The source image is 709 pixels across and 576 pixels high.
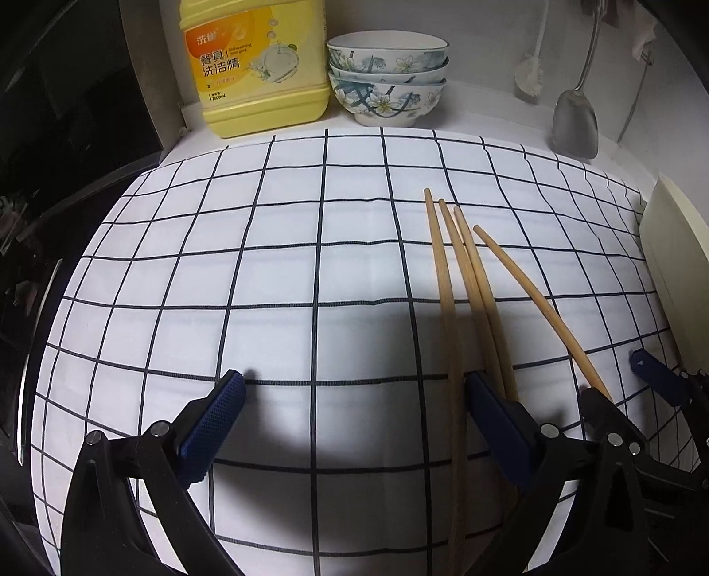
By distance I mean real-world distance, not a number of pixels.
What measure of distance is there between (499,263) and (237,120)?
272mm

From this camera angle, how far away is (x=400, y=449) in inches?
3.82

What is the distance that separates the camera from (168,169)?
0.196 meters

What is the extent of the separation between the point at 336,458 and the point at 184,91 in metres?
0.425

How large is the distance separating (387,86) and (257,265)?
182 millimetres

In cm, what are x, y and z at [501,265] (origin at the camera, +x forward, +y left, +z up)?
(14.6, -8.8, 1.9)

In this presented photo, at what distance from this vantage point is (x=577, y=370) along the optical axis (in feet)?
0.362

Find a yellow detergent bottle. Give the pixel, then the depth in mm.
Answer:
(257, 75), 179 mm

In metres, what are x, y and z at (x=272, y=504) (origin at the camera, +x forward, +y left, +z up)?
(0.084, 0.034, -0.085)

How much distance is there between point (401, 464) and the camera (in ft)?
0.307

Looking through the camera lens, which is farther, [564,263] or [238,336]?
[564,263]

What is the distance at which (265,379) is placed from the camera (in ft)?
0.371

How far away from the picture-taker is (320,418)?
0.105 metres

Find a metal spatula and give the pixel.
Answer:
(576, 120)

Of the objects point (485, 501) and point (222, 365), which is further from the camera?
point (222, 365)

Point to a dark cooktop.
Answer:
(67, 133)

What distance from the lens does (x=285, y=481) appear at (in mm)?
90

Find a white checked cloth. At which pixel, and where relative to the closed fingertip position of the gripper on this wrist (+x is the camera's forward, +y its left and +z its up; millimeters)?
(310,275), offset (11, 23, 46)

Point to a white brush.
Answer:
(530,75)

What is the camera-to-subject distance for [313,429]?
102 mm

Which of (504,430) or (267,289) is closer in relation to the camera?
(504,430)

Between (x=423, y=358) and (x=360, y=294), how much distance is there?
0.144 feet
